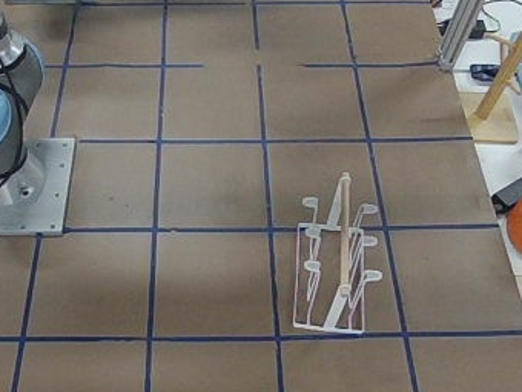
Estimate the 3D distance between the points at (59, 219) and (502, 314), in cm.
89.9
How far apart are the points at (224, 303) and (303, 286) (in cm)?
15.7
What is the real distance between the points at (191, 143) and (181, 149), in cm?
2.7
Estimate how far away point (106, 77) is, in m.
1.40
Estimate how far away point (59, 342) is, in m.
1.06
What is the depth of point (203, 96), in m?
1.37
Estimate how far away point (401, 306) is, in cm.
108.8
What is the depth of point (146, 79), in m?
1.40
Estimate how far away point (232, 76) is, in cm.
139.9
